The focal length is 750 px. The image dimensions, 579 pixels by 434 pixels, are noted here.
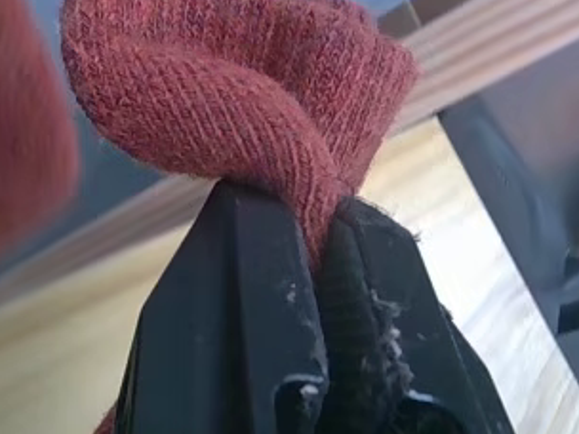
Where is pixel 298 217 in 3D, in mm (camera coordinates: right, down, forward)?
(1, 0, 79)

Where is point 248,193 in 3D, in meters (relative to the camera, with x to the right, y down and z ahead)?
(-0.004, -0.003, 0.080)

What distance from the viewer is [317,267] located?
0.078 meters

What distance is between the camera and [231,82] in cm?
8.8

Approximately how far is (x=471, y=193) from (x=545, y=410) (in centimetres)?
14.8

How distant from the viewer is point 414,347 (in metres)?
0.067

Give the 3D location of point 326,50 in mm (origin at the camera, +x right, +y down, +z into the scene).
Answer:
(5, -23, 102)

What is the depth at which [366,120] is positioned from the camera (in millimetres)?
105

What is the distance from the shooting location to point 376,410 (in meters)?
0.064

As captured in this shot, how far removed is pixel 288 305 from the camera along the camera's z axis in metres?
0.066

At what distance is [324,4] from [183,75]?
0.097 feet

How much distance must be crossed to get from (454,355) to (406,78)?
5.1 cm

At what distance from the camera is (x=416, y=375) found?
64mm

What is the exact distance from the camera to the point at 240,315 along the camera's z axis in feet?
0.209

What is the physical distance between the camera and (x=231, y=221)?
74 mm

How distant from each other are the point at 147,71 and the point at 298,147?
2.1cm
